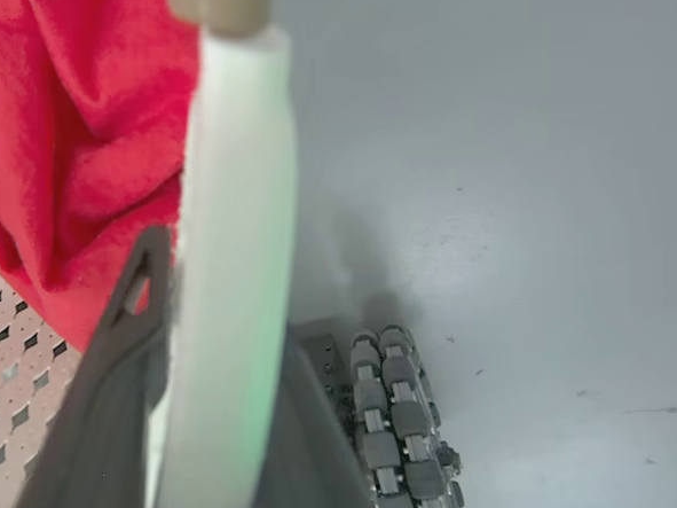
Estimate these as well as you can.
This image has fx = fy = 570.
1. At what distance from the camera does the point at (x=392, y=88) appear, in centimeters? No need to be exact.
Maybe 42 centimeters.
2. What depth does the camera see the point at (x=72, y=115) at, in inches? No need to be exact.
Maybe 7 inches.
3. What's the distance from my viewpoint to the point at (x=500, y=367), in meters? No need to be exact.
Depth: 0.51 meters.
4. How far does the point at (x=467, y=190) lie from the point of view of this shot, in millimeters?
Looks like 452 millimeters.
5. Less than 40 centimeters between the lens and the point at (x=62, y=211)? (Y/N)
Y
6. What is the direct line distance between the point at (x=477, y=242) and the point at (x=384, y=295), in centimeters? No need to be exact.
roughly 8 centimeters
